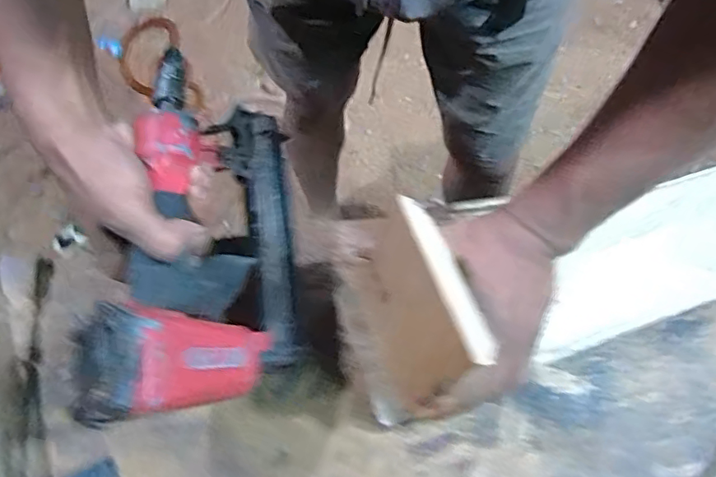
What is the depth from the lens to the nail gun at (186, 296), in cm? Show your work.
Edges: (169, 46), (169, 412)
Physical size across the line of sight ≈ 27.4 cm
Apparent size = 412 − 46 = 366 px
Focal length ≈ 540 px
Distance = focal length × physical size / apparent size = 540 × 27.4 / 366 = 40.4 cm
